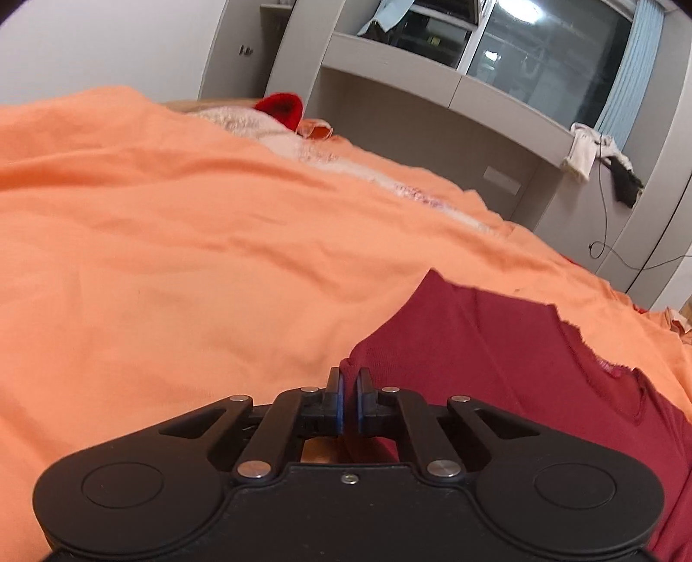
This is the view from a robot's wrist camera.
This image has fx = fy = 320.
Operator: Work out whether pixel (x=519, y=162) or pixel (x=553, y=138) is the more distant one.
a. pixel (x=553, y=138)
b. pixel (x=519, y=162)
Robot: b
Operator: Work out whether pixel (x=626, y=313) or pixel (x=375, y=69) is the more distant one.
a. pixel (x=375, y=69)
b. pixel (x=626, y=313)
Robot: a
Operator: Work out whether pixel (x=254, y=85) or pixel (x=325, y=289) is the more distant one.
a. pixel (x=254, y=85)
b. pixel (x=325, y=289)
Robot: a
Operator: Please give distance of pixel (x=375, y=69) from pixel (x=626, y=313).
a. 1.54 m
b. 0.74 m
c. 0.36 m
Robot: a
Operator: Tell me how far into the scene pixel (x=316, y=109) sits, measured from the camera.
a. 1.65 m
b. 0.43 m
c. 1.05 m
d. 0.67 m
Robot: a
